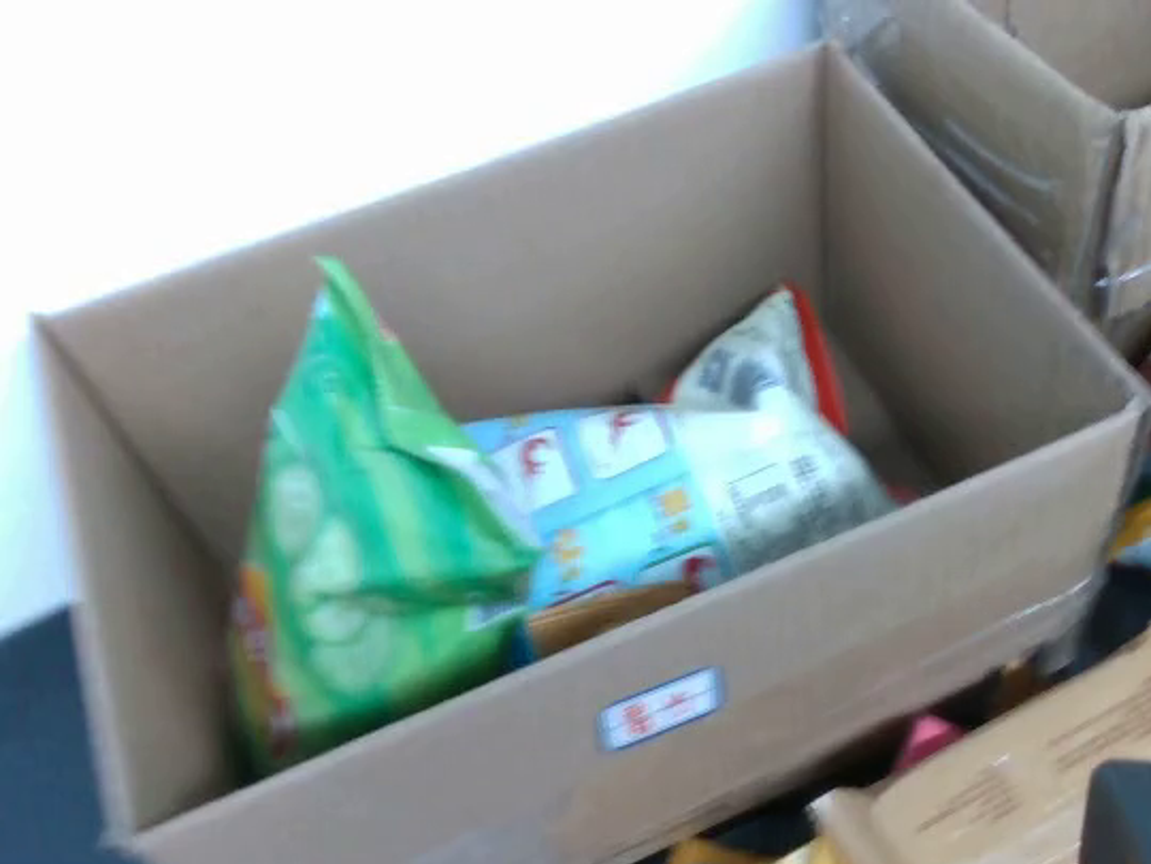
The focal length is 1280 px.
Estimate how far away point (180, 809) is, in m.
0.359
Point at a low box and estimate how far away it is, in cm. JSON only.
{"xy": [704, 683], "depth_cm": 37.9}
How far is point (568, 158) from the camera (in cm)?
48.7
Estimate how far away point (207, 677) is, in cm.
44.2
